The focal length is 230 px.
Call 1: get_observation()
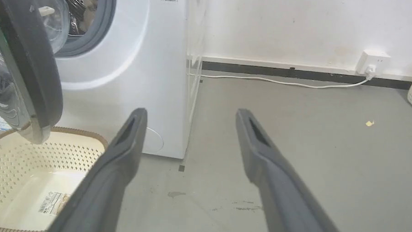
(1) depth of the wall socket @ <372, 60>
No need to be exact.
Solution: Somewhere near 941 millimetres.
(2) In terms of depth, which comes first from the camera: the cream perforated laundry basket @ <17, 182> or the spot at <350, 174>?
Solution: The cream perforated laundry basket @ <17, 182>, it seems.
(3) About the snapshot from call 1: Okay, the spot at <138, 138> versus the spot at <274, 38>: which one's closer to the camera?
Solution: It looks like the spot at <138, 138> is nearer.
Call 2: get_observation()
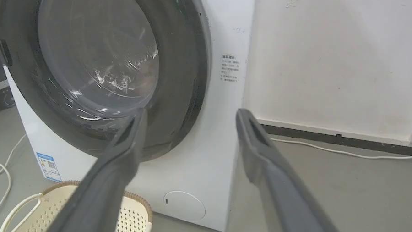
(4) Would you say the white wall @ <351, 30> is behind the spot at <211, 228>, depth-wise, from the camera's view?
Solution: yes
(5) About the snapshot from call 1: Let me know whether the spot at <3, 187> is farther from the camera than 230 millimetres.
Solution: yes
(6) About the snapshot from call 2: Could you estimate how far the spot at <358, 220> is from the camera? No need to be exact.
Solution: It's about 704 millimetres away.
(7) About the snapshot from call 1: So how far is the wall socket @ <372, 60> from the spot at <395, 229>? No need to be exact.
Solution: It's about 655 millimetres.
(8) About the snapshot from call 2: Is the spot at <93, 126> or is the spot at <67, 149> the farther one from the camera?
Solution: The spot at <67, 149>, by depth.
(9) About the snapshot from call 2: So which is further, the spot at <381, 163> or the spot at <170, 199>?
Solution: The more distant is the spot at <381, 163>.
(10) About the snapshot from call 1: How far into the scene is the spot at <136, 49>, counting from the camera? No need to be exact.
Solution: Maybe 430 millimetres.
